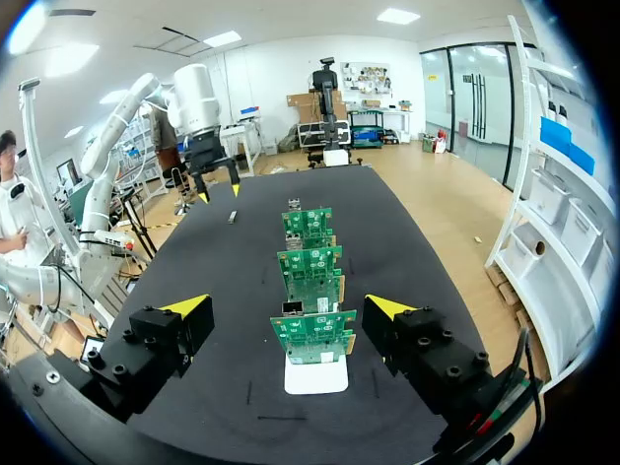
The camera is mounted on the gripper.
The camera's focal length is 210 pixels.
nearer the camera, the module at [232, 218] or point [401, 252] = Point [401, 252].
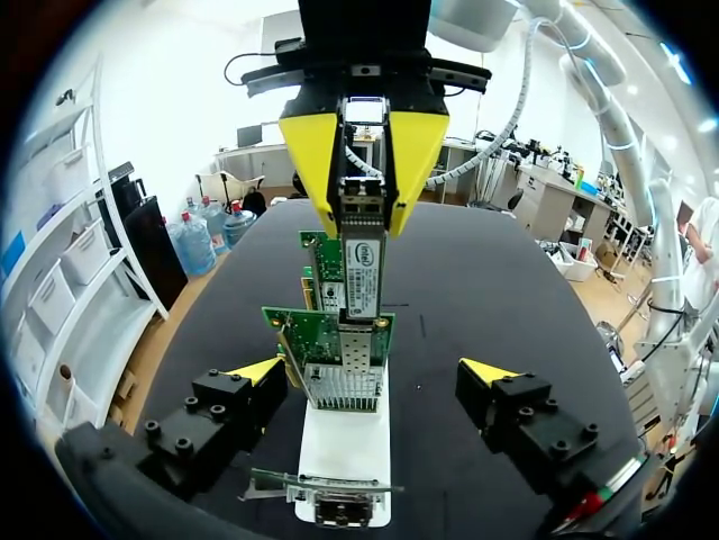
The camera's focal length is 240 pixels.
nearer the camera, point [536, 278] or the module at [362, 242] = The module at [362, 242].
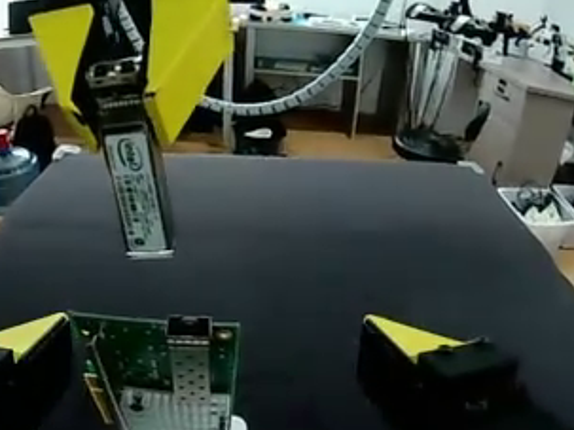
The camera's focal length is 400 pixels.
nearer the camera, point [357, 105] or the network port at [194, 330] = The network port at [194, 330].
